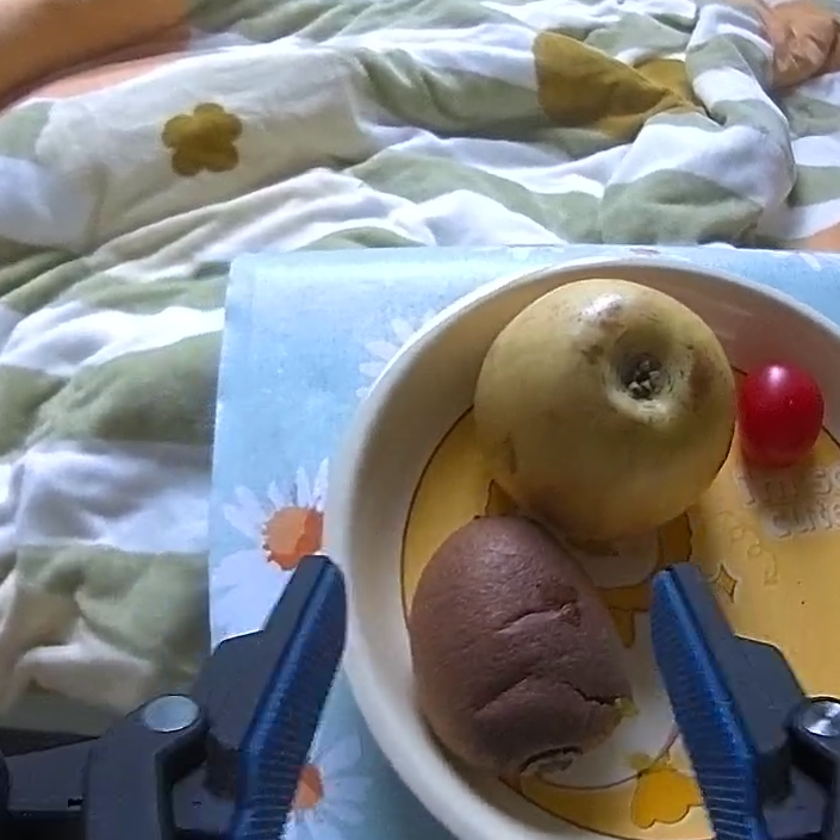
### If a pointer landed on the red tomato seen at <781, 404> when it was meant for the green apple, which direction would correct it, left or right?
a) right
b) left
b

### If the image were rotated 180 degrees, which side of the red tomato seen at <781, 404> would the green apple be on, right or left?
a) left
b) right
b

